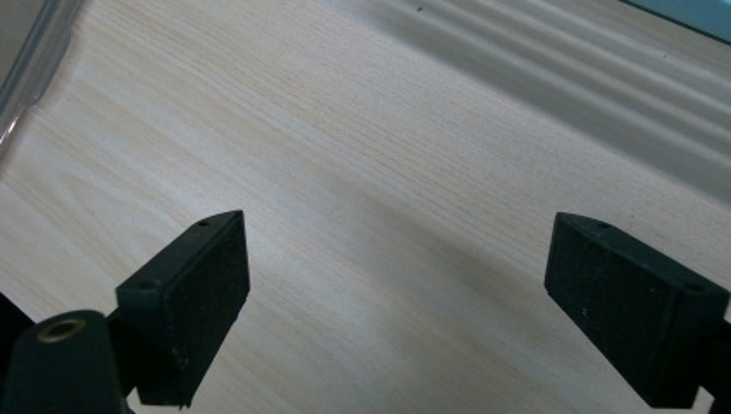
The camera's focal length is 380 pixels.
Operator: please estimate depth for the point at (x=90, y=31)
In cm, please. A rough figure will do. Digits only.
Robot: 18
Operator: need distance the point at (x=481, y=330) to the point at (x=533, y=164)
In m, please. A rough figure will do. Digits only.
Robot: 0.06
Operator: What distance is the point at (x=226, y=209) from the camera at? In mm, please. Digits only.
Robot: 157
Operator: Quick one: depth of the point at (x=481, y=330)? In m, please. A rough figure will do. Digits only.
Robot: 0.13
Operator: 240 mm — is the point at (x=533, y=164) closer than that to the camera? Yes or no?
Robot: yes
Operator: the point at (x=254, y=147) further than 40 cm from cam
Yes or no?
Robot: no
